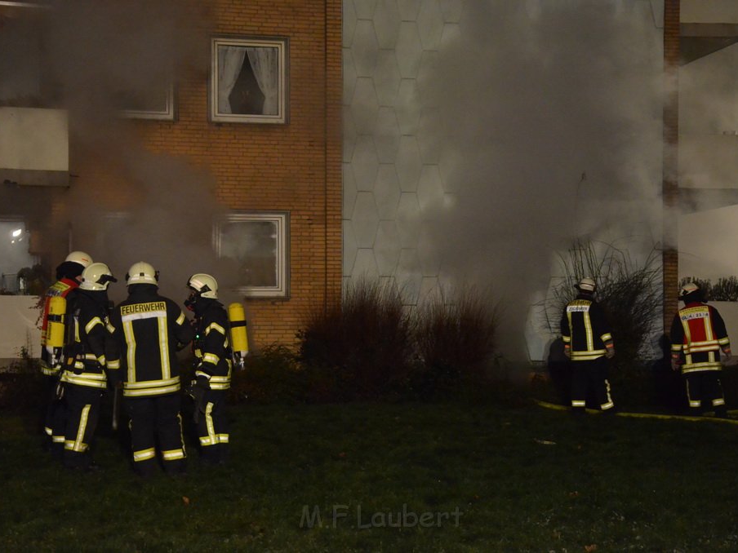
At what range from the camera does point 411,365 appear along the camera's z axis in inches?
459

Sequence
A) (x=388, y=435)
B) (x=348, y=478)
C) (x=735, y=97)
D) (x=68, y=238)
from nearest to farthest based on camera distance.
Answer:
(x=348, y=478)
(x=388, y=435)
(x=68, y=238)
(x=735, y=97)

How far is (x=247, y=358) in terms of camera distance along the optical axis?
463 inches

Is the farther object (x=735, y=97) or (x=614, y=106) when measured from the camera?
(x=735, y=97)

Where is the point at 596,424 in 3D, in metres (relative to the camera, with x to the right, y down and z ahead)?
(2.53, 1.65, 9.33)

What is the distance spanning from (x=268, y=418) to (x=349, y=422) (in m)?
0.93

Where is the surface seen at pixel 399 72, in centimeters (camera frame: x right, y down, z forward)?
(47, -314, 1295)

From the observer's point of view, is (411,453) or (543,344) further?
(543,344)

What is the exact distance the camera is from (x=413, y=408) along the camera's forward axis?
10555 mm

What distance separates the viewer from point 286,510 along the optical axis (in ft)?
19.3

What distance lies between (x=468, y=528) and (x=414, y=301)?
7459mm

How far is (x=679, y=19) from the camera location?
44.9 feet

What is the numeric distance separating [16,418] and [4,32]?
599 cm

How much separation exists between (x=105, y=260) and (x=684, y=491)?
7.57 m

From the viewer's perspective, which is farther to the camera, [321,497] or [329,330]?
[329,330]

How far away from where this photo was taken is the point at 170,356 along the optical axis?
690 cm

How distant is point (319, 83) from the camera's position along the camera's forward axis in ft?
42.4

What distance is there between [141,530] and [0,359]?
21.8 feet

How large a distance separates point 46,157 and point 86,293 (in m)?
4.83

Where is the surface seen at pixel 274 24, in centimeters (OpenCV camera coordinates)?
(-144, -387, 1294)

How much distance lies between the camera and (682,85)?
15.9 m

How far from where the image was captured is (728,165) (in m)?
13.9

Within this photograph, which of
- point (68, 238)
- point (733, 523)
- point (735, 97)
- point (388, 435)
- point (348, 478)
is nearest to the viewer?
point (733, 523)
